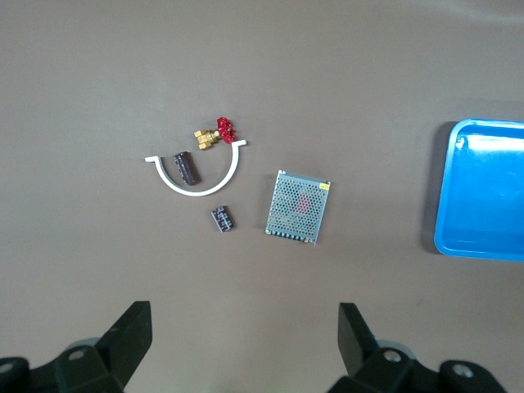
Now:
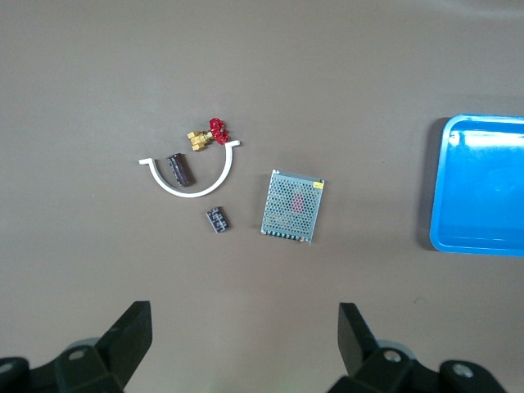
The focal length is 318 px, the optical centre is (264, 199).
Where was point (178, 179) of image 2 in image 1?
[183, 178]
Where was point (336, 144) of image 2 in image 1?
[342, 146]
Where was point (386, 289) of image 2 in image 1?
[389, 291]
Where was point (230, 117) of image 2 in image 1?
[237, 116]
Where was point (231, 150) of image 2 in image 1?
[237, 149]
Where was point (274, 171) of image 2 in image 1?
[280, 171]
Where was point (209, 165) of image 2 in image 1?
[215, 164]
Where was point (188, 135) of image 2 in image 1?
[195, 134]
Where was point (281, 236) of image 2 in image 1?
[285, 236]
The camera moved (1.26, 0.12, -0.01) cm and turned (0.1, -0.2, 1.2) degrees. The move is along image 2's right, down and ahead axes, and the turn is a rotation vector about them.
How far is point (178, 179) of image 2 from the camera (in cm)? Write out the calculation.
Same point in image 1: (183, 178)
Lens distortion: small
Corrected for the turn = (183, 178) rotated by (-0.1, 0.2, -1.2) degrees = (184, 180)
Shift in x = 184 − 178 = 6 px, too small to triangulate
Estimated depth ≈ 61.4 cm
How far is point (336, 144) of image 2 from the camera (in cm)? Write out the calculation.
Same point in image 1: (342, 146)
Lens distortion: small
Corrected for the turn = (342, 146) rotated by (-0.1, 0.2, -1.2) degrees = (342, 145)
Shift in x = 342 − 336 = 6 px, too small to triangulate
Estimated depth ≈ 62.5 cm
